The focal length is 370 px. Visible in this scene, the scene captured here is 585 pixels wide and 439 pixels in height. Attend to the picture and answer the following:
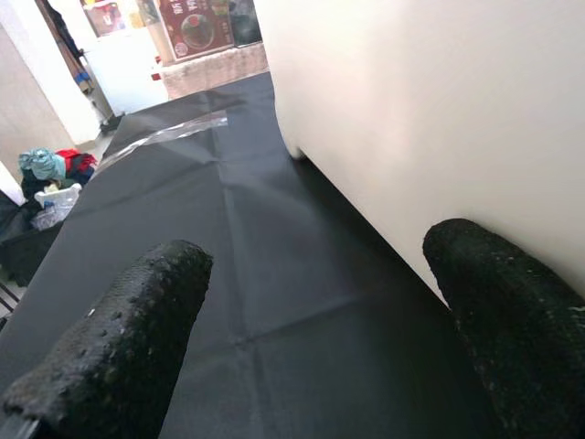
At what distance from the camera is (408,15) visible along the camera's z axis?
96 mm

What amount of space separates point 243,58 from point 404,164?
39.98 inches

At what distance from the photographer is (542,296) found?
6.4cm

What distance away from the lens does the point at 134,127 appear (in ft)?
1.728

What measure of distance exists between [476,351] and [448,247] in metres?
0.024

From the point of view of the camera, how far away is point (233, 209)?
0.862ft

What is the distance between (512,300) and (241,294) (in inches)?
5.48

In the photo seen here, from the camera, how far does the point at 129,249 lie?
252 mm

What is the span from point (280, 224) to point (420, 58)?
5.98 inches

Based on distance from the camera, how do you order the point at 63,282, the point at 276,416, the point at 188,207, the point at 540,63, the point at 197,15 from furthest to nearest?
the point at 197,15, the point at 188,207, the point at 63,282, the point at 276,416, the point at 540,63

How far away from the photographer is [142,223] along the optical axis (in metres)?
0.277

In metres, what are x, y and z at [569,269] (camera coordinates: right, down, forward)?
(0.055, 0.010, 0.073)

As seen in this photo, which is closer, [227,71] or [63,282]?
[63,282]

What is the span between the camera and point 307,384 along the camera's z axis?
14.0cm

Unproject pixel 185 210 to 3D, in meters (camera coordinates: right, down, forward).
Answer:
(-0.084, -0.006, 0.279)

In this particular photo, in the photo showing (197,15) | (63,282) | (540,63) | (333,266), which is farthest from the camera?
(197,15)

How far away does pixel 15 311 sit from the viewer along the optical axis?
222 mm

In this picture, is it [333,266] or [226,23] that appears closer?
[333,266]

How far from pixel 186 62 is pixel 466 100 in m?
1.065

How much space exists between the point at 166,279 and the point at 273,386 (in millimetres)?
86

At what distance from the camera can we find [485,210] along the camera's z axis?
91mm

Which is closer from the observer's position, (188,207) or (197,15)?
(188,207)

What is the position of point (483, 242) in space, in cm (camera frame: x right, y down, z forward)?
(4.1, 0.5, 8.1)
